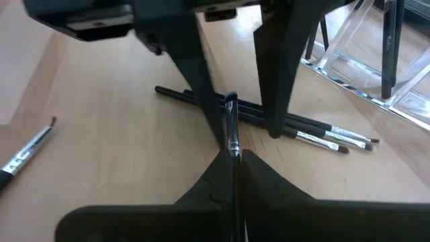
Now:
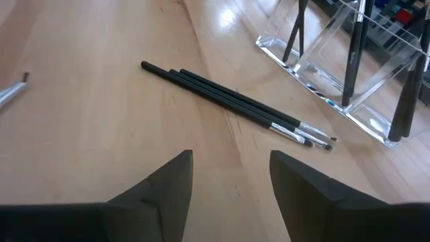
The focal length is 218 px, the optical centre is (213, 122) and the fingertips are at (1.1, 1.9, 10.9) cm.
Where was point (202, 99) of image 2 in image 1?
[220, 116]
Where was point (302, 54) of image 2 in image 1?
[327, 47]
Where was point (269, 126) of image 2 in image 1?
[295, 136]
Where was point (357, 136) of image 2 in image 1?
[406, 132]
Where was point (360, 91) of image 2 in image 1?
[405, 77]
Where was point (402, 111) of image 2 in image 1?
out of view
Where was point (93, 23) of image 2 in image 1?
[109, 56]
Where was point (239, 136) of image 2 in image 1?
[262, 151]
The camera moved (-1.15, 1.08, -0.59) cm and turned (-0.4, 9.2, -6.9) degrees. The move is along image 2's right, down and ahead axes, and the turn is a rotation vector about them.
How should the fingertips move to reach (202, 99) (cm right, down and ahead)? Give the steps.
In image 1: (220, 116)
Lens distortion: small
With the camera's turn undone = (220, 116) rotated by (0.4, -9.2, 6.9) degrees = (186, 113)
Parallax in x = 186 - 202 = -16 px
Pixels from centre = 186 - 213 = -27 px
Depth = (focal length * move right - pixels from centre * move ahead) / parallax = (218 * (-1.15) - (-27) * (-0.59)) / (-16) = (-250.7 - 15.93) / (-16) = -266.63 / (-16) = 16.7 cm
Right of the camera = (x - centre x) * depth / focal length = (202 - 213) * 16.7 / 218 = -0.8 cm
Down from the camera = (y - centre y) * depth / focal length = (99 - 122) * 16.7 / 218 = -1.8 cm
From the fingertips = (right, down, depth) - fingertips = (-0.8, -1.8, 16.7) - (1.1, 1.9, 10.9) = (-1.9, -3.7, 5.8) cm
Is that point where the fingertips would close? no
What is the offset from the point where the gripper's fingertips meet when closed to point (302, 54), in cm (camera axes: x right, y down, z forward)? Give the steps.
In image 1: (327, 47)
Lens distortion: small, but the shift is too small to rely on once the turn is undone
Depth by eye: about 25.1 cm
Right of the camera = (x - centre x) * depth / focal length = (302 - 213) * 25.1 / 218 = 10.2 cm
Down from the camera = (y - centre y) * depth / focal length = (54 - 122) * 25.1 / 218 = -7.8 cm
From the fingertips = (right, down, depth) - fingertips = (10.2, -7.8, 25.1) - (1.1, 1.9, 10.9) = (9.1, -9.7, 14.2) cm
Is that point where the fingertips would close? no
